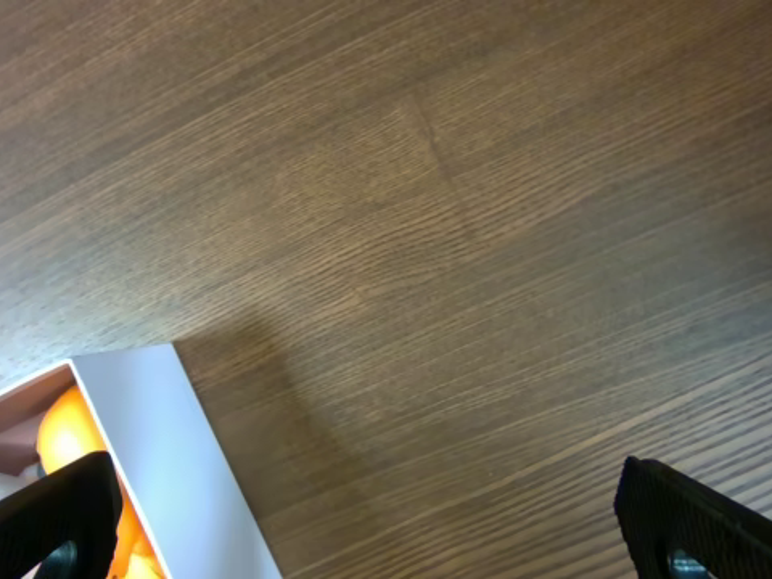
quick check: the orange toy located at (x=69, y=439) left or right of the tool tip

The answer is left.

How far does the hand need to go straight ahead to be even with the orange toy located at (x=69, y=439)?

12.7 centimeters forward.

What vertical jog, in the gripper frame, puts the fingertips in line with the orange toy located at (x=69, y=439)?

It's 10.2 centimeters down.

